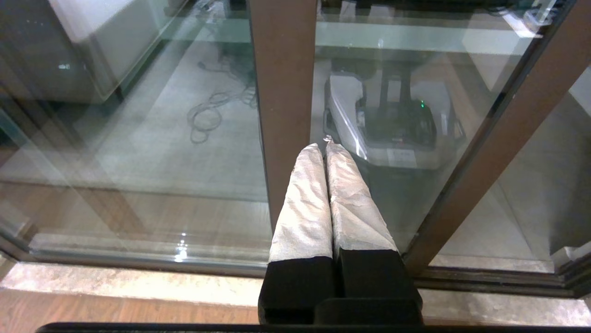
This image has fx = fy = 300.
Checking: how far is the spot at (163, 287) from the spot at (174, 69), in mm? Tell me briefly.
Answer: About 902 millimetres apart.
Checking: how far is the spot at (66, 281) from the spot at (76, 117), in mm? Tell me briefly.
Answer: About 837 millimetres apart.
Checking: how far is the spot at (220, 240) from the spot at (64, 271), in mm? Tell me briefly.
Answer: About 652 millimetres apart.
